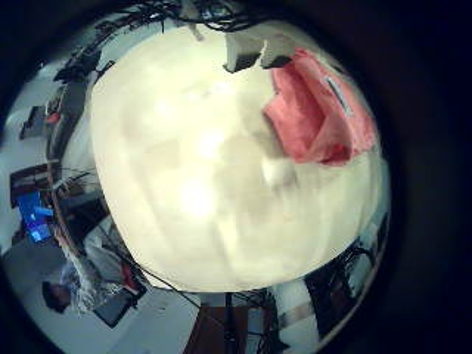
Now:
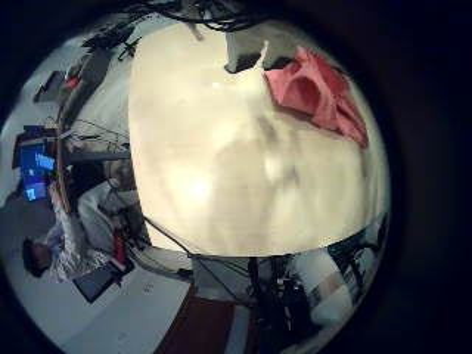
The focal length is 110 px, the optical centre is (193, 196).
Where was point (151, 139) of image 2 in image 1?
[126, 218]
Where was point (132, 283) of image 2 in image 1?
[146, 305]
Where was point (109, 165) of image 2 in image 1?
hidden
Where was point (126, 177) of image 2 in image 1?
hidden
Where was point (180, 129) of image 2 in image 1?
[144, 214]
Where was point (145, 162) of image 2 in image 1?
[128, 235]
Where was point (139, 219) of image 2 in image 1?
hidden
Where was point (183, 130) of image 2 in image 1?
[147, 216]
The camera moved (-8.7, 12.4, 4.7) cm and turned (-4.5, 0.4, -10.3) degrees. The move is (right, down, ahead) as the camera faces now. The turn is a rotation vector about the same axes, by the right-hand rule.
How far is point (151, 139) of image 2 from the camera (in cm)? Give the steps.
Same point in image 1: (126, 218)
Lens distortion: too large to triangulate
Depth by eye ≈ 20.2 cm
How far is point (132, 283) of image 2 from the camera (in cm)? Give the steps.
Same point in image 1: (146, 305)
Lens distortion: too large to triangulate
Depth by eye ≈ 126.9 cm
